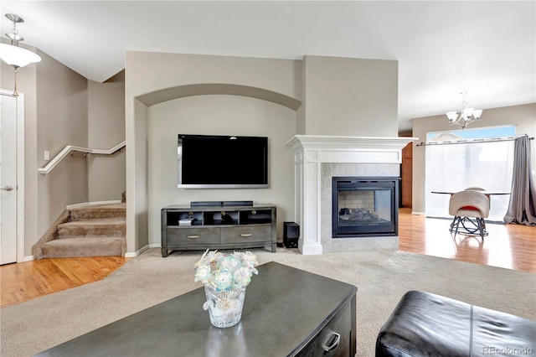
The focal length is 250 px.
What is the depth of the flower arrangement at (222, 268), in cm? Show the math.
Endpoints: (195, 270), (258, 271)
Actual size ≈ 25.8 cm
Size in pixels = √((258 - 195)² + (271 - 270)²) = 63 px
Distance = focal length · actual size / size in pixels = 250 · 25.8 / 63 = 102.4 cm
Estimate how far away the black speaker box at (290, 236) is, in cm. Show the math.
Endpoints: (291, 221), (290, 248)
Actual size ≈ 38.5 cm
Size in pixels = √((291 - 290)² + (248 - 221)²) = 27 px
Distance = focal length · actual size / size in pixels = 250 · 38.5 / 27 = 356.5 cm
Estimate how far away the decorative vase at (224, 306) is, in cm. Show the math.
Endpoints: (223, 290), (223, 328)
Actual size ≈ 15.3 cm
Size in pixels = 328 - 290 = 38 px
Distance = focal length · actual size / size in pixels = 250 · 15.3 / 38 = 100.7 cm
